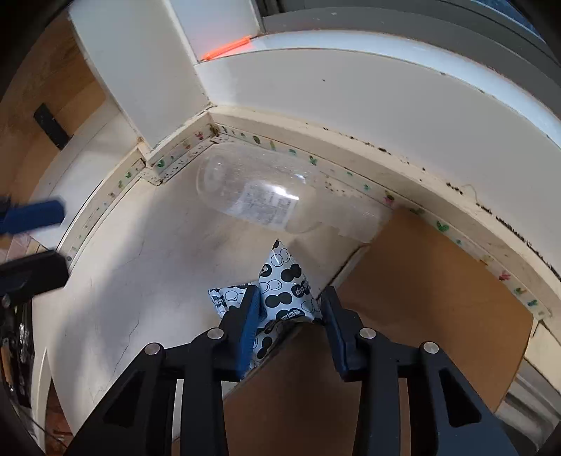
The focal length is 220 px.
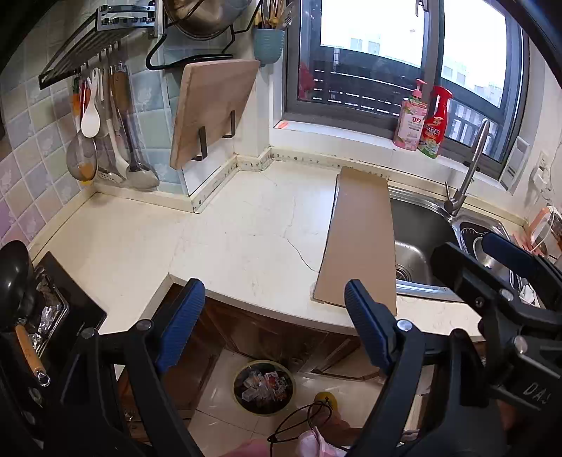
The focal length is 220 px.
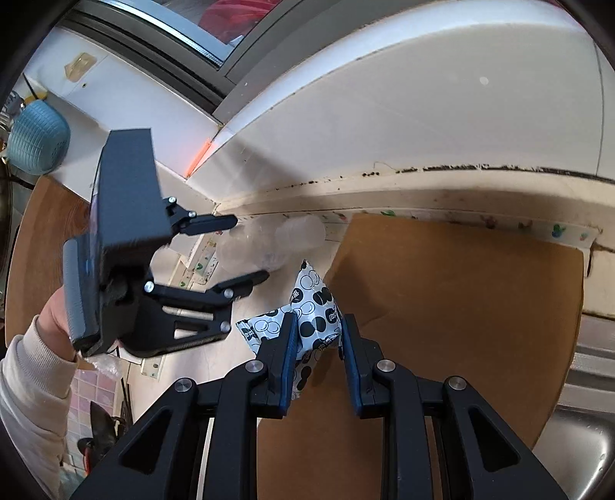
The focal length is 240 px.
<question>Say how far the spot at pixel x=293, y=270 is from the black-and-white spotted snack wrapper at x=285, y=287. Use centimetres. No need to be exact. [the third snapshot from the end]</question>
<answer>1</answer>
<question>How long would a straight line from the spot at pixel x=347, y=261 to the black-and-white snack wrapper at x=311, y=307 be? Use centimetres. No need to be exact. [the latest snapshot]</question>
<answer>5</answer>
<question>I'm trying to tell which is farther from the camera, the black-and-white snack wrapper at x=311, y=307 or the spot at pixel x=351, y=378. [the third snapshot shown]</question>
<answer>black-and-white snack wrapper at x=311, y=307</answer>
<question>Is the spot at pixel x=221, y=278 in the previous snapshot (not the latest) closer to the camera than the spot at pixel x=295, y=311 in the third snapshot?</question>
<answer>no</answer>
